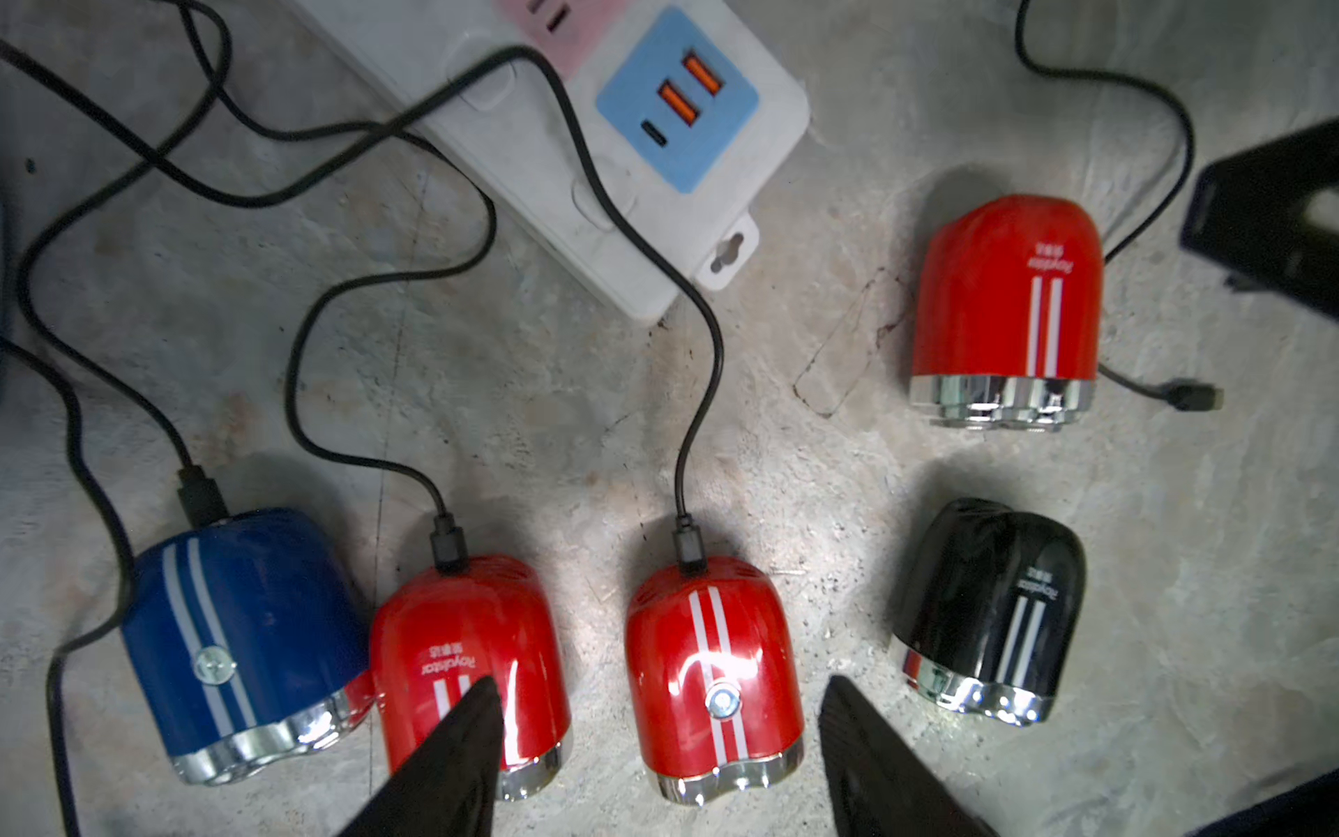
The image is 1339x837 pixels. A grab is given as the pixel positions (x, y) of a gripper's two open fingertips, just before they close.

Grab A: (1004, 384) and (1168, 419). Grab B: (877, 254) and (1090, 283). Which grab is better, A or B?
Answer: B

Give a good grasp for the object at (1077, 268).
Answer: [[940, 449], [981, 185]]

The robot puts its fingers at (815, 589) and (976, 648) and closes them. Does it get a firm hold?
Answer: No

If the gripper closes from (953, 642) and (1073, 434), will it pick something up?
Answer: No

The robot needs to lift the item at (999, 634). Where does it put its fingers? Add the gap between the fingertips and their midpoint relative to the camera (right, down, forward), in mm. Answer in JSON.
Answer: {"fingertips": [[902, 695], [1025, 489]], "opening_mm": 87, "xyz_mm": [115, 59, 178]}

